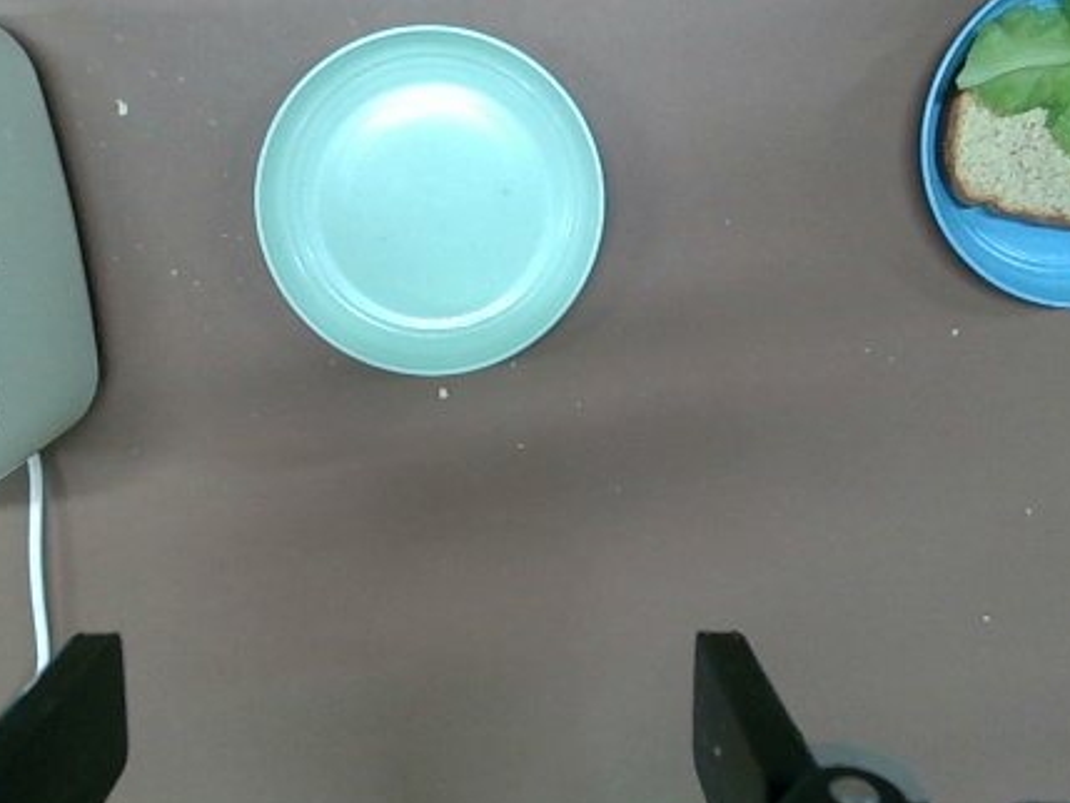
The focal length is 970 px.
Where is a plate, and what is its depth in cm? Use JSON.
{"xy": [430, 178], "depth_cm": 56.1}
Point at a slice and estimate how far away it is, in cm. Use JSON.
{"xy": [1006, 165], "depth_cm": 54.6}
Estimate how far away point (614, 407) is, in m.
0.591
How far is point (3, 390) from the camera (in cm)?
45.7
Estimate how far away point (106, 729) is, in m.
0.143
